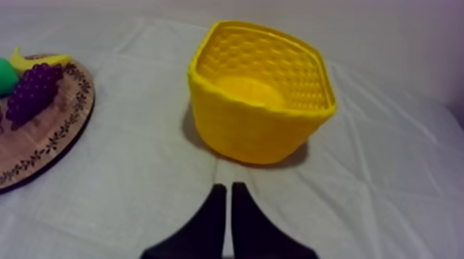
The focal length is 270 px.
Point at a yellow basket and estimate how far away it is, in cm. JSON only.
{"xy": [276, 90], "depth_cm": 47.5}
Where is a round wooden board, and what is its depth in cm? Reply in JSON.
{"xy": [34, 143], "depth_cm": 27.7}
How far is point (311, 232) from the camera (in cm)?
29.6
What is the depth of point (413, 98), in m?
0.644
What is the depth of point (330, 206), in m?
0.330
